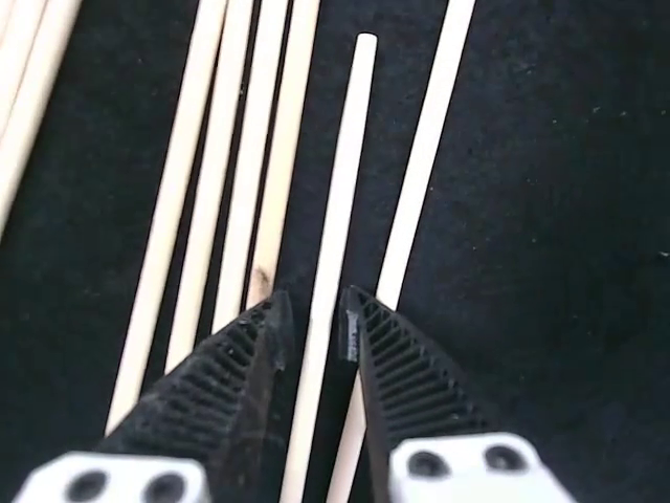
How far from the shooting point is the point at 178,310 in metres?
0.123

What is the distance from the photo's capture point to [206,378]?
96 millimetres

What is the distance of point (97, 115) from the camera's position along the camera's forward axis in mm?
116

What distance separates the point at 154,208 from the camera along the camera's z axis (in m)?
0.120

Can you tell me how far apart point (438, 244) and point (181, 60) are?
8.0cm

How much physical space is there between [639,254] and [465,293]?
0.161 ft

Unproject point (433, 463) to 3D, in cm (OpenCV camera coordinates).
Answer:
(1.7, 3.5, 7.7)

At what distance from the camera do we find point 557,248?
0.423ft

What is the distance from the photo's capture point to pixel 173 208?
12.0 cm

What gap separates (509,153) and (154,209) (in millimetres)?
92

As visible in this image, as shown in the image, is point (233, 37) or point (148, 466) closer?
point (148, 466)

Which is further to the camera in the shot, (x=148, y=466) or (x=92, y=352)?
(x=92, y=352)

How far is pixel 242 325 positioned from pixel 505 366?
2.93 inches

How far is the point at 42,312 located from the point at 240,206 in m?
0.057

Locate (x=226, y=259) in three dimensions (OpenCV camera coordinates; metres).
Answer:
(-0.026, 0.004, 0.123)

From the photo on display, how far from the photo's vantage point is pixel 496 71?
0.121 m

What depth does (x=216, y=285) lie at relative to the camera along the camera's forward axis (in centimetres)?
12.5

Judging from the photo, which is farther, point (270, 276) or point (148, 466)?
point (270, 276)

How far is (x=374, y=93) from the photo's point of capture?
120 mm

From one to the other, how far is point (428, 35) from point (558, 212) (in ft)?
0.188

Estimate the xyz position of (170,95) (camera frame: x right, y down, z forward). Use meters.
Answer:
(-0.039, -0.036, 0.117)
